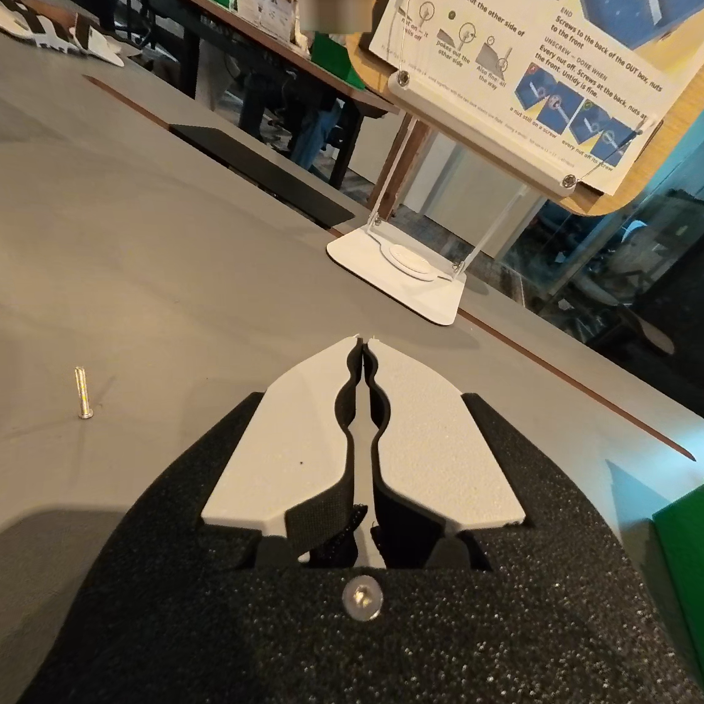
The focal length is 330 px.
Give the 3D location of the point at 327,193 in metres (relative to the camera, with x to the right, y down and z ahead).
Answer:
(-0.038, -0.246, 0.543)

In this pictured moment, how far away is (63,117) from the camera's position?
14.02 inches

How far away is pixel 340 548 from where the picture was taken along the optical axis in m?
0.154

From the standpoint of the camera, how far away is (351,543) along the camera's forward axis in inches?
6.19

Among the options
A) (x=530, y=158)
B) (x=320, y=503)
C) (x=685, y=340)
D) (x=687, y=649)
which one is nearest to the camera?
(x=320, y=503)

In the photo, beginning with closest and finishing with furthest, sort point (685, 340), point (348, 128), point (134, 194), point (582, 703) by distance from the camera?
1. point (582, 703)
2. point (134, 194)
3. point (685, 340)
4. point (348, 128)

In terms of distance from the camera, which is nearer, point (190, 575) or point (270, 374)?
point (190, 575)

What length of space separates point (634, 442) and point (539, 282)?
3707mm

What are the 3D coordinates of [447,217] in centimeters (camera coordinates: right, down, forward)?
(102.0, -139.5, 359.1)

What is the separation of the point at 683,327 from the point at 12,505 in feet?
4.110

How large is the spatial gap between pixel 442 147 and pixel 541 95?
339.0cm

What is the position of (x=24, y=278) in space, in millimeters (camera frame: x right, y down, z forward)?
(-182, -39, 195)

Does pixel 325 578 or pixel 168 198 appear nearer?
pixel 325 578

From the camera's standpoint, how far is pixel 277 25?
65.08 inches

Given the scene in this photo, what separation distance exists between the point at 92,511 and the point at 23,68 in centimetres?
53.0

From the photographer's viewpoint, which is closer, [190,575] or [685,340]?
[190,575]

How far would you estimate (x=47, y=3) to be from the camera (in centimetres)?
52.4

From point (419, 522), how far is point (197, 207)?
1.183ft

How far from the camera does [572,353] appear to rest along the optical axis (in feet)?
1.593

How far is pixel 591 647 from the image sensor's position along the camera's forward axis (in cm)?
4.0

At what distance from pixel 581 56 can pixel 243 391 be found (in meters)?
0.426

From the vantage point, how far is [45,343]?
0.564 ft

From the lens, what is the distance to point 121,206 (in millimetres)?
285
